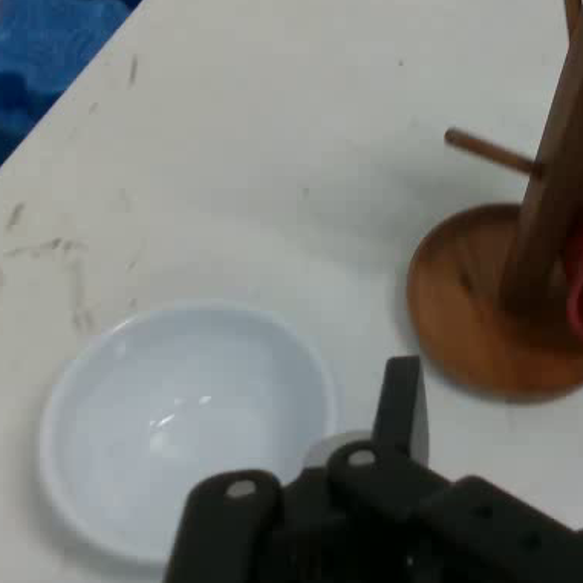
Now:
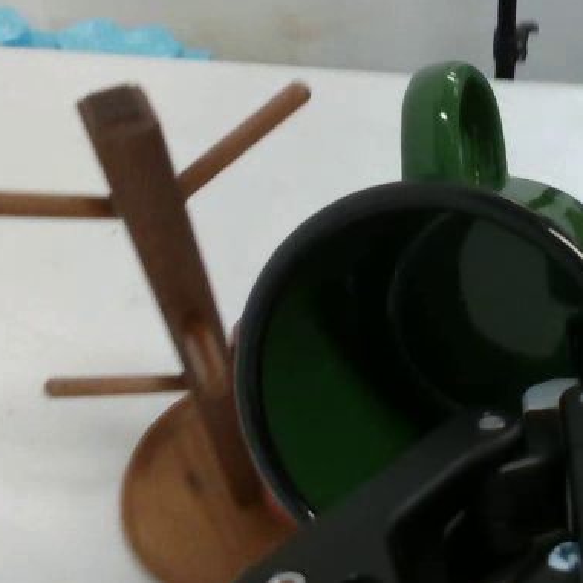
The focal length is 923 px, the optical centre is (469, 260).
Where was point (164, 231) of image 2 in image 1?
out of view
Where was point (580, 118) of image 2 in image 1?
out of view
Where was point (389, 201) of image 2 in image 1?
moved
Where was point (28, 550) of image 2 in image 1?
[316, 306]
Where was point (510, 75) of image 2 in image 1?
out of view
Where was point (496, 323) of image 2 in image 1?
out of view
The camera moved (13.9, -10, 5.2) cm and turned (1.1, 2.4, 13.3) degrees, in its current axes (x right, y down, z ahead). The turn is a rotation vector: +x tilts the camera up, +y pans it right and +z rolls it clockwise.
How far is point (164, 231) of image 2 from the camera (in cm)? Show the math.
Same point in image 1: out of view, so can't triangulate
Estimated depth: about 33.8 cm
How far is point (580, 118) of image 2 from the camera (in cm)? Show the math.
Same point in image 1: out of view, so can't triangulate
Estimated depth: about 75.8 cm
